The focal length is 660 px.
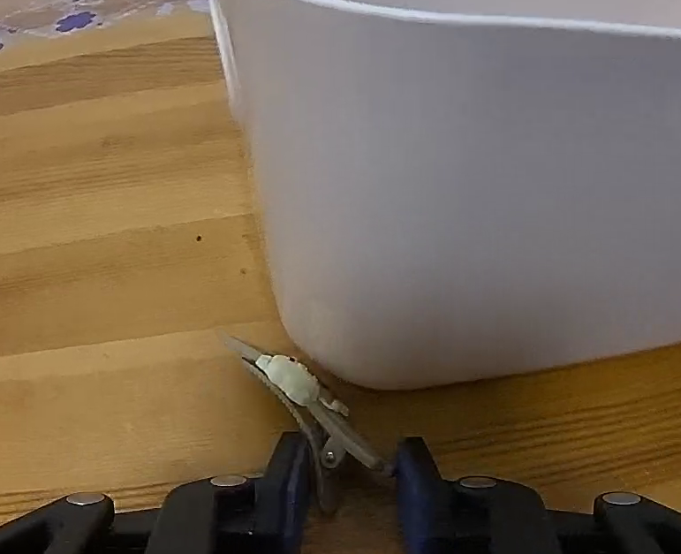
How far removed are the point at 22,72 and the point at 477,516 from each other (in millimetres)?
323

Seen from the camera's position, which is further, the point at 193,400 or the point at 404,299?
the point at 193,400

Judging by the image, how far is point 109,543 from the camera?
8.9cm

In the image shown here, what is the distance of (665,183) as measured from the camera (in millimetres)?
119

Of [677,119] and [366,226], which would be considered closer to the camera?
[677,119]

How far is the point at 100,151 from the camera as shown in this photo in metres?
0.26

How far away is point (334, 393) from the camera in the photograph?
0.18m

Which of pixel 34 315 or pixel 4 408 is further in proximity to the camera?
pixel 34 315

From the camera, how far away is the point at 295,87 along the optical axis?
0.350ft

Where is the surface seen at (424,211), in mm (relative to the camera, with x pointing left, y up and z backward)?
(-15, 12, -119)

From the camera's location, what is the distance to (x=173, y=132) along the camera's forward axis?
26.9 centimetres

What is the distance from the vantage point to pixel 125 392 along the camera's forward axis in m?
0.18

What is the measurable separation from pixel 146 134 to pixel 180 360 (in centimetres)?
12.0

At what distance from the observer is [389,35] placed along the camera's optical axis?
0.09 metres

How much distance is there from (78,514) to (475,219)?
0.09m

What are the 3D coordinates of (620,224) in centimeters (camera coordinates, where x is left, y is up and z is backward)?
(-5.8, 1.1, -12.8)
